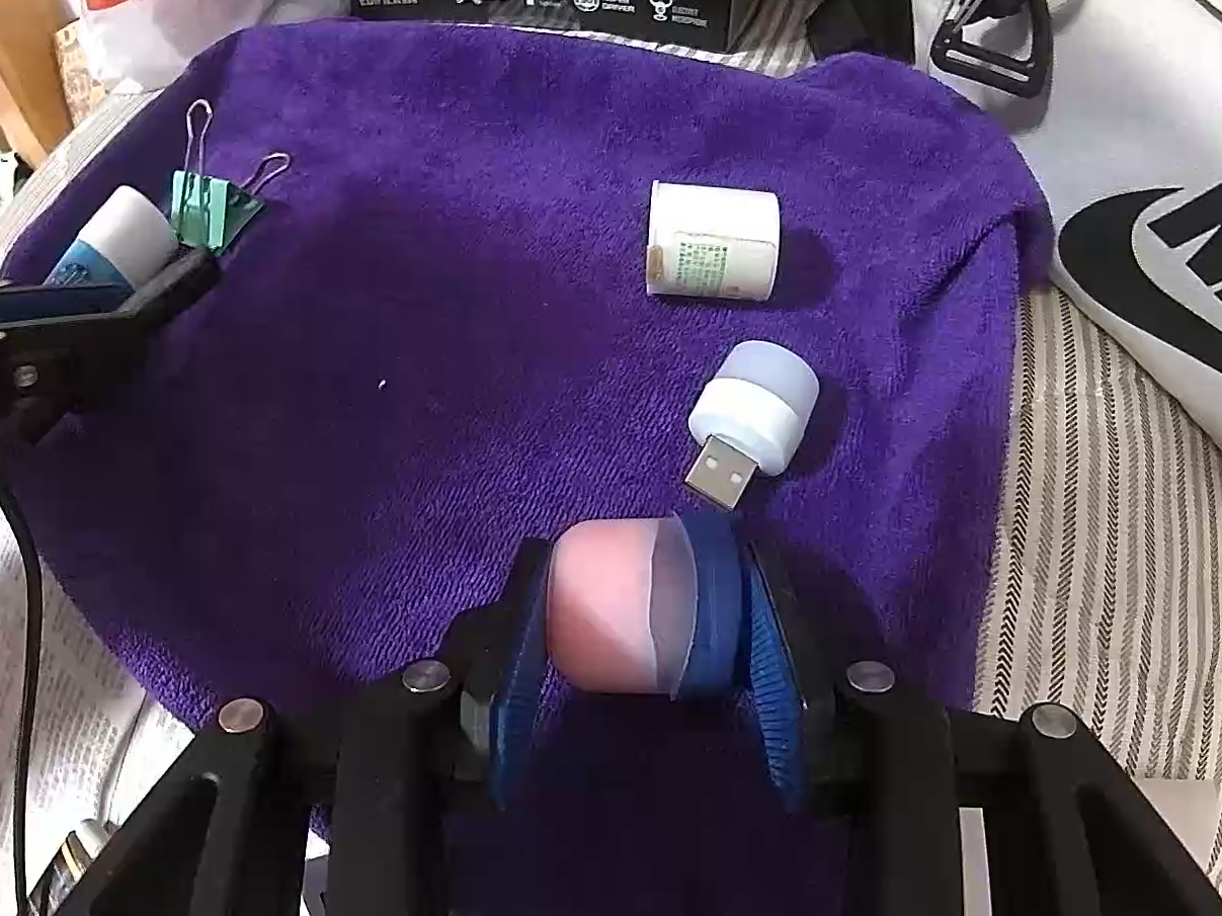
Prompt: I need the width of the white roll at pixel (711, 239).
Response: 3.1 centimeters

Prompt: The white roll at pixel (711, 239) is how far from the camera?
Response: 14.1 centimeters

